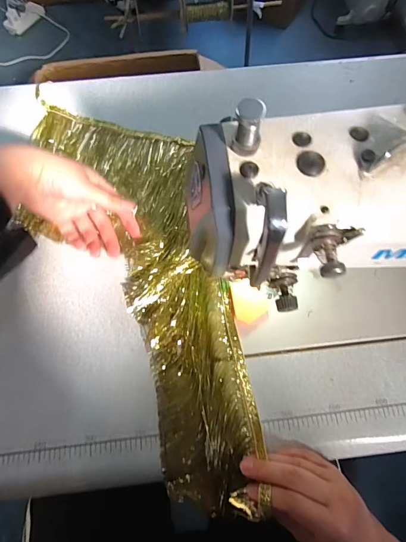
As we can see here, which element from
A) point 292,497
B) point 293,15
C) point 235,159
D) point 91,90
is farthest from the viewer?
point 293,15

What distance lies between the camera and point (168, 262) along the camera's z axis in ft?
1.360

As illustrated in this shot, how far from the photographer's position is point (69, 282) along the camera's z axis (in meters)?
0.418

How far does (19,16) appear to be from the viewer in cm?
165.1

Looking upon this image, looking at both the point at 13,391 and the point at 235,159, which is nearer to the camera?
the point at 235,159

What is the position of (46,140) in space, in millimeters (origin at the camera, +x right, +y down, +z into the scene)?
(-212, -177, 483)

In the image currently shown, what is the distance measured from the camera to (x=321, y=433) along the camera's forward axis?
367 mm

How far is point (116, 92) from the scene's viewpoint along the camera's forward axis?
513 millimetres

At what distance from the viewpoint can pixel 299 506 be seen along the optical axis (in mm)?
308

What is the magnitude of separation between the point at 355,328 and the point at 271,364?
107 mm

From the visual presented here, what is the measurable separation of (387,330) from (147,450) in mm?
292

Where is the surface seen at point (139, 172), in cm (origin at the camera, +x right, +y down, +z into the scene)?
(-8.3, -12.8, 46.3)

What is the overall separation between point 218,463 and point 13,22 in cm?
205.2

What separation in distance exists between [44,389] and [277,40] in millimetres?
1708

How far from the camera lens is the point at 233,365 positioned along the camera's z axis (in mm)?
385

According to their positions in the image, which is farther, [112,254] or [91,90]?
[91,90]

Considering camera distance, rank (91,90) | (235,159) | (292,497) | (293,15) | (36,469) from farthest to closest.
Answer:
(293,15), (91,90), (36,469), (292,497), (235,159)

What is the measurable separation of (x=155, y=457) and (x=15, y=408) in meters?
0.157

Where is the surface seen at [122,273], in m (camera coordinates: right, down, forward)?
(-0.094, 0.002, 0.420)

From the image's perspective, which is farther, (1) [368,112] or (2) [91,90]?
(2) [91,90]

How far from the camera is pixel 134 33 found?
4.345 feet

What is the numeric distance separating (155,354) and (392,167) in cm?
28.7

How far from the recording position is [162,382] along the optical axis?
381 mm
